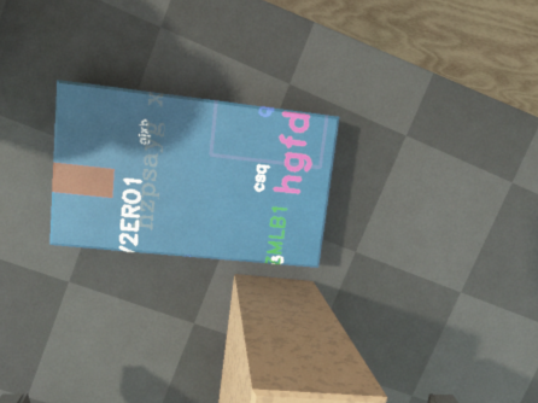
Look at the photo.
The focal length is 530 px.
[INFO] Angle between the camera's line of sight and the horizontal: 80°
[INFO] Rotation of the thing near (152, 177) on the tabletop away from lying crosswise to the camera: 7°
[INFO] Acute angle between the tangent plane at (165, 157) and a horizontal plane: 0°
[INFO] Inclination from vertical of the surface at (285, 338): 0°
